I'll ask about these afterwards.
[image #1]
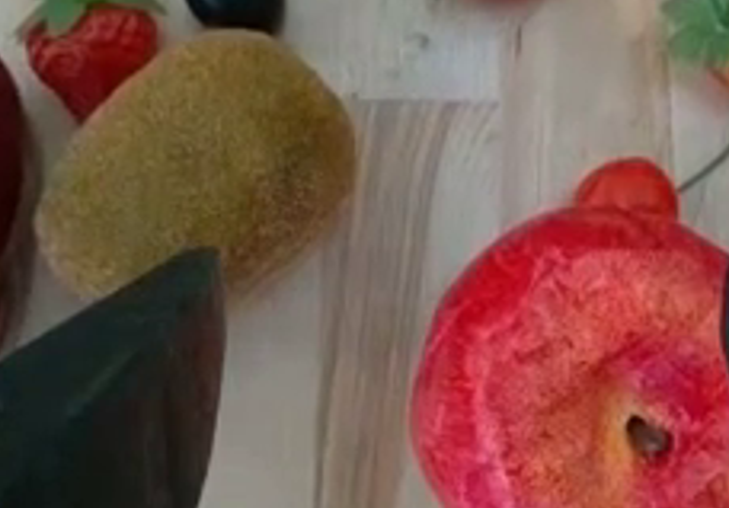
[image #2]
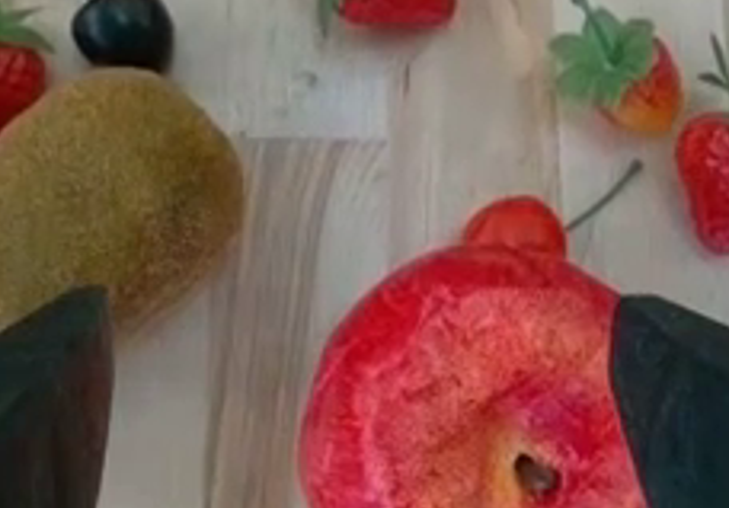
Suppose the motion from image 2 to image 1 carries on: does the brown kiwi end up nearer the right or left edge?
Right.
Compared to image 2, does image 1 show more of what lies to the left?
Yes.
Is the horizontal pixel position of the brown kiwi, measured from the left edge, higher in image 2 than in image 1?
No.
